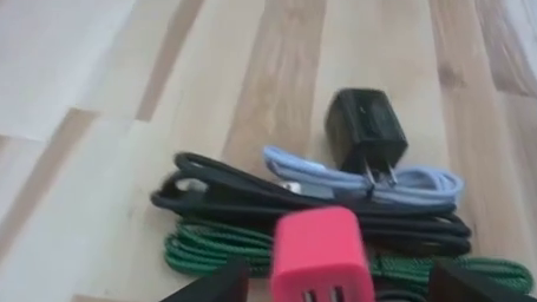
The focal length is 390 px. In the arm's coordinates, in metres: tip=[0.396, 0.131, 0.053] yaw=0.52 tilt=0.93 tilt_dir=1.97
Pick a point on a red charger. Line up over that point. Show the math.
Red charger: pixel (320, 275)
Spot straight below the gripper: (329, 291)
Offset right in the image ≈ -0.003 m
Offset up in the image ≈ 0.004 m
Image right, in the arm's axes = (cos(yaw), sin(yaw)) = (cos(0.52), sin(0.52)) = (0.868, 0.497)
Image up, in the arm's axes = (-sin(yaw), cos(yaw)) = (-0.497, 0.868)
Move = offset right * image right + offset up * image up = -0.003 * (0.868, 0.497) + 0.004 * (-0.497, 0.868) = (-0.005, 0.002) m
Goal = tip + move = (0.396, 0.131) + (-0.005, 0.002) = (0.391, 0.133) m
Distance to move = sqrt((-0.005)^2 + 0.002^2) = 0.005 m
Lined up to begin with (within 0.02 m)? 0.005 < 0.02, so yes
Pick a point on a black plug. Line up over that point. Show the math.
Black plug: pixel (365, 131)
Spot straight below the gripper: (329, 291)
Offset right in the image ≈ 0.027 m
Offset up in the image ≈ 0.093 m
Image right, in the arm's axes = (cos(yaw), sin(yaw)) = (cos(0.52), sin(0.52)) = (0.868, 0.497)
Image up, in the arm's axes = (-sin(yaw), cos(yaw)) = (-0.497, 0.868)
Move = offset right * image right + offset up * image up = 0.027 * (0.868, 0.497) + 0.093 * (-0.497, 0.868) = (-0.023, 0.094) m
Goal = tip + move = (0.396, 0.131) + (-0.023, 0.094) = (0.373, 0.225) m
Distance to move = sqrt((-0.023)^2 + 0.094^2) = 0.097 m
Lined up to begin with (within 0.02 m)? 0.097 >= 0.02, so no
